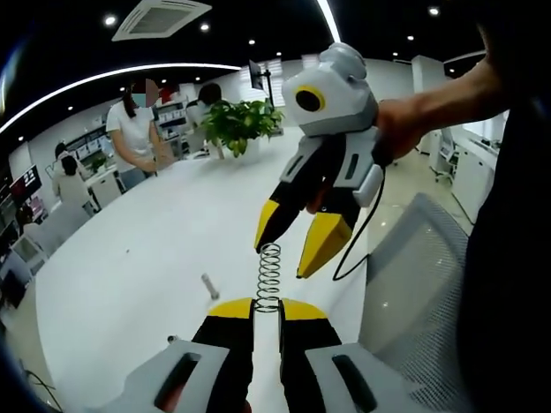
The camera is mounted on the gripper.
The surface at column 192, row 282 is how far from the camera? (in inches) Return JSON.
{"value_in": 12.4}
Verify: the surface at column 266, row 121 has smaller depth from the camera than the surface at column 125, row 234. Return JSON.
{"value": false}
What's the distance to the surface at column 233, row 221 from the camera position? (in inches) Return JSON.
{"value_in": 18.9}
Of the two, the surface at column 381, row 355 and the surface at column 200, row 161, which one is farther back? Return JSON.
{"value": "surface at column 200, row 161"}
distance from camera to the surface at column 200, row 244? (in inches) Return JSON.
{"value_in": 16.2}
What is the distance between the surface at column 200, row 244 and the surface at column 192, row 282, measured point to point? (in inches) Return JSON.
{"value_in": 4.5}
